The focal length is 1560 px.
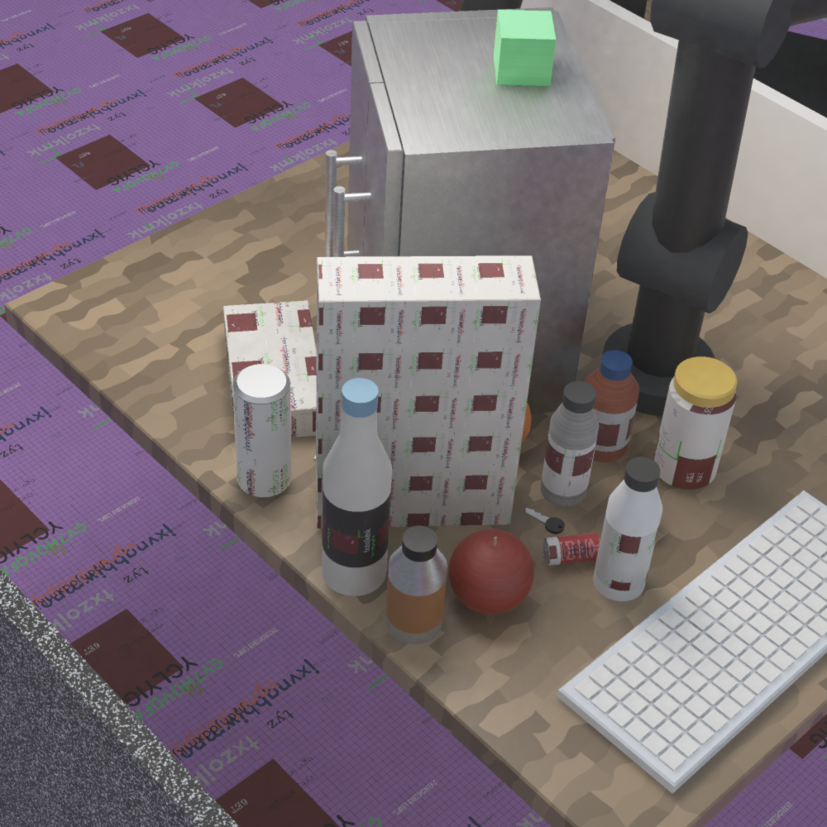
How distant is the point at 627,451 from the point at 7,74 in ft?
6.55

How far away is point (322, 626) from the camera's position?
7.118 ft

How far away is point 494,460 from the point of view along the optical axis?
1432mm

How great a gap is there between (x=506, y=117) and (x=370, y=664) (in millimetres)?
956

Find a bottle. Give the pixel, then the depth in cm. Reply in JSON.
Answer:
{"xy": [571, 446], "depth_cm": 145.9}

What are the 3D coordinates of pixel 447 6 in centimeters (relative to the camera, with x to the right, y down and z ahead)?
(7.5, -89.2, 340.5)

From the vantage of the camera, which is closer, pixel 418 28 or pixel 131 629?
pixel 418 28

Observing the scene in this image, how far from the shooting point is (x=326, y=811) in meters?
1.96

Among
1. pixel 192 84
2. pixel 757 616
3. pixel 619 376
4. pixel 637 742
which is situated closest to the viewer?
pixel 637 742

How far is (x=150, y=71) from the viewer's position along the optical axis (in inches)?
124.45

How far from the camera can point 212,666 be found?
2.11m

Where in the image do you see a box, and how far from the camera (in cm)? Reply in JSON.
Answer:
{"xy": [432, 375], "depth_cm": 135.2}

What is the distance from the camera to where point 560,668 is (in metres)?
1.38

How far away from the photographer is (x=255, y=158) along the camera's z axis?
296.2 cm

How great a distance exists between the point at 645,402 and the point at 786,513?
0.19m

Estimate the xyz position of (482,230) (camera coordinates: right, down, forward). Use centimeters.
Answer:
(6.3, -16.8, 142.8)

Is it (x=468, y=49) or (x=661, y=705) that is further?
(x=468, y=49)

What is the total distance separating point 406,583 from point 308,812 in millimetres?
729

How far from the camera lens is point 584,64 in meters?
1.93
